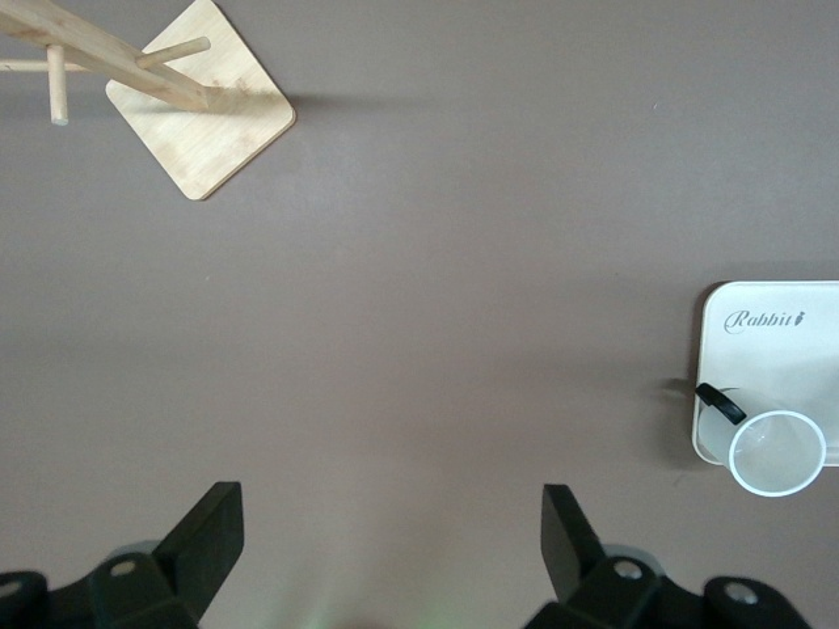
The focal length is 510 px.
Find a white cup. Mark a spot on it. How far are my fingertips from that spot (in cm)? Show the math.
Where the fingertips would meet: pixel (391, 512), depth ≈ 16.4 cm
White cup: pixel (774, 448), depth ≈ 57.0 cm
Ahead = object depth − fingertip depth = 57.0 − 16.4 = 40.6 cm
Right of the fingertips ≈ 40.7 cm
Down from the fingertips ≈ 8.4 cm
Total distance = √(ahead² + right² + down²) = √(40.6² + 40.7² + 8.4²) = 58.1 cm
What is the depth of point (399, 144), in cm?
56.9
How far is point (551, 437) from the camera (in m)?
0.622
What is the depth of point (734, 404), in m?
0.526
